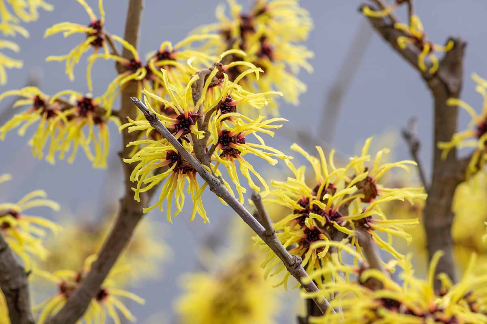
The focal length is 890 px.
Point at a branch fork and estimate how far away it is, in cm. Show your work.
Location: (238, 207)
Edges: (132, 97), (333, 311)
Span in the image = sqrt((333 - 132)^2 + (311 - 97)^2) = 294 px
Real span: about 8.5 cm
Depth = focal length * real span / span in the image = 890 * 8.5 / 294 = 25.7 cm
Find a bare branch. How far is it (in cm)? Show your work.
Location: (443, 132)
Edges: (377, 0), (453, 280)
Span in the image = sqrt((453 - 377)^2 + (280 - 0)^2) = 290 px
Real span: about 13.7 cm
Depth = focal length * real span / span in the image = 890 * 13.7 / 290 = 42.0 cm
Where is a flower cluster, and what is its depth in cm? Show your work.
Location: (335, 206)
Edges: (255, 238), (423, 189)
Span in the image = sqrt((423 - 255)^2 + (238 - 189)^2) = 175 px
Real span: about 5.7 cm
Depth = focal length * real span / span in the image = 890 * 5.7 / 175 = 29.0 cm
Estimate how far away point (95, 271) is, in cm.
36.1
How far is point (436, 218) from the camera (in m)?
0.421
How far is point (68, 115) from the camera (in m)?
0.344
